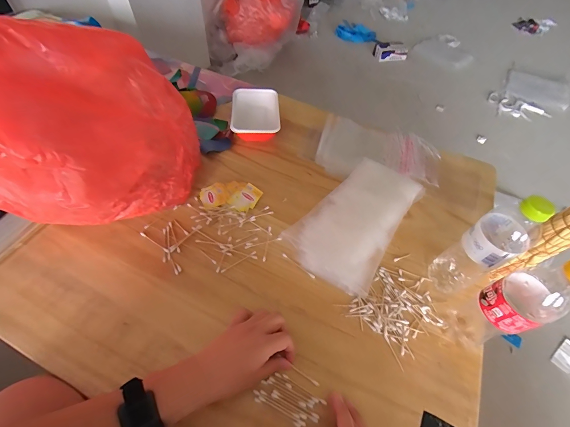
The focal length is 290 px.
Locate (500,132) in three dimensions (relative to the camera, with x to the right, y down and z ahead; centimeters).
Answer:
(110.4, -41.8, 149.0)

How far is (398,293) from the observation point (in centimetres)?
49.6

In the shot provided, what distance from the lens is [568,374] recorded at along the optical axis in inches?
34.98

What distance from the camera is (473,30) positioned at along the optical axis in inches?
81.76

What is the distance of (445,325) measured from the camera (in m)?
0.47

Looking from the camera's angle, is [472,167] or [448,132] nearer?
[472,167]

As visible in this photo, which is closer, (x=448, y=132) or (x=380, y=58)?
(x=448, y=132)

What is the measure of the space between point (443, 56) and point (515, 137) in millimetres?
718

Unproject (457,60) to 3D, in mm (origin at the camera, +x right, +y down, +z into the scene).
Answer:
(1066, -949, 1799)

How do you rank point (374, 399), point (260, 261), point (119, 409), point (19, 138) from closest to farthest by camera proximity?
point (119, 409) → point (19, 138) → point (374, 399) → point (260, 261)

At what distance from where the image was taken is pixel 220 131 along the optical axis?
69.5cm

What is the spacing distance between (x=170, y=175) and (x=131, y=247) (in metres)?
0.15

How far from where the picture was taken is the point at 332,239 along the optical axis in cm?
51.5

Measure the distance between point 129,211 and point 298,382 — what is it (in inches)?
16.11

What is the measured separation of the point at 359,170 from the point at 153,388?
0.46 meters

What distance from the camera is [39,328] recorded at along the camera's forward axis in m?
0.45

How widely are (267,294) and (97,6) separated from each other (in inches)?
70.30

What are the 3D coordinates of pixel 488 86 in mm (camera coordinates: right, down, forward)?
(1162, -726, 1663)

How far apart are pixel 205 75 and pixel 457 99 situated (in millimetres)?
1427

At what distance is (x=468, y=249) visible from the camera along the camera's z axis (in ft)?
1.34

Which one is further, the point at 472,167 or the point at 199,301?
the point at 472,167

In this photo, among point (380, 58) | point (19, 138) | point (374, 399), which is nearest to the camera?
point (19, 138)

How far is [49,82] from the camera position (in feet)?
1.27
